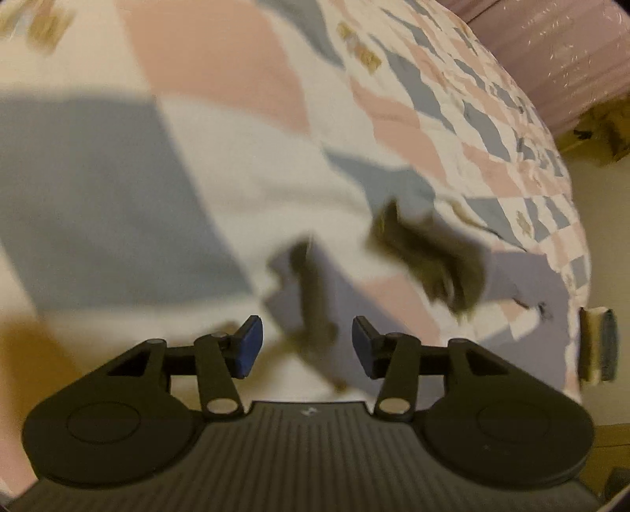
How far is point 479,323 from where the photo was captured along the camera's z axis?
0.985ft

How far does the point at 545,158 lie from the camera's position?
2.564ft

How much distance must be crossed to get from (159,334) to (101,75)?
152mm

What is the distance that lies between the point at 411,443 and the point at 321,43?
32.0cm

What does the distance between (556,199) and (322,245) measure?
0.961m

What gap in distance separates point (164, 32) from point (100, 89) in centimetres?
6.4

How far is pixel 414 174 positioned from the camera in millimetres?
287

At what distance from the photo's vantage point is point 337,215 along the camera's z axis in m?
0.215

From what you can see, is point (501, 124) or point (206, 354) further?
point (501, 124)

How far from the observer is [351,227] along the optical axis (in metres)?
0.221

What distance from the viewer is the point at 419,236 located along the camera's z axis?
0.232 meters

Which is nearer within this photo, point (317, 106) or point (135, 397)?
point (135, 397)

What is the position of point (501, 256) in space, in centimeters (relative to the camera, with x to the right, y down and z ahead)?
(25.9, 0.5, 33.9)

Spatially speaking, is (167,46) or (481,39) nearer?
(167,46)

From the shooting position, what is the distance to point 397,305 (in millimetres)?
231

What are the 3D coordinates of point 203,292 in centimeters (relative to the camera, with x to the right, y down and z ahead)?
(-6.0, 2.2, 15.7)

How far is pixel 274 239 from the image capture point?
0.184 m

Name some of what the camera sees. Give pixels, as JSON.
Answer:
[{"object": "cardboard box", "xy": [602, 130]}]
